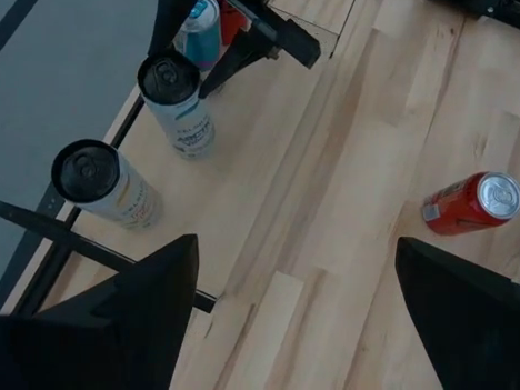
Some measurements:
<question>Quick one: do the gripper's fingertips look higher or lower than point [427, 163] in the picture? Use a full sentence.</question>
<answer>In the picture, the gripper's fingertips appear lower than point [427, 163].</answer>
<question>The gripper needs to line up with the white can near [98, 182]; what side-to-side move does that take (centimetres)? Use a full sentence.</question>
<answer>The sideways correction needed to align the end effector with the white can near [98, 182] is 15.2 cm to the left.</answer>
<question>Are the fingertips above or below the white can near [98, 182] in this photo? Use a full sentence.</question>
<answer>In the photo, the fingertips are below the white can near [98, 182].</answer>
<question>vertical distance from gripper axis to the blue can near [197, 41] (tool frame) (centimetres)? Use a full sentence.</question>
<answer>Looking through the wrist camera, the vertical separation between the gripper's forward line and the blue can near [197, 41] is 7.7 cm up.</answer>
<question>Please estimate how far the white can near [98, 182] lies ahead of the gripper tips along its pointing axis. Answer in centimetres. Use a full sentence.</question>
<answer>Only counting the approach direction, the white can near [98, 182] is forward of the fingertip plane by 17.6 cm.</answer>
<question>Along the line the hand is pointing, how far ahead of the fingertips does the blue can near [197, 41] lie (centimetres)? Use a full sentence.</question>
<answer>The blue can near [197, 41] lies ahead of the gripper tips, along the gripper axis, by 30.9 cm.</answer>
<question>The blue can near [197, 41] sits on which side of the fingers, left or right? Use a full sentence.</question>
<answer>In the photo, the blue can near [197, 41] is found to the left of the gripper.</answer>
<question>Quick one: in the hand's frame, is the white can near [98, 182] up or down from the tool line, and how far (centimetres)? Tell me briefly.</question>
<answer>Move the gripper 3.4 cm down.</answer>
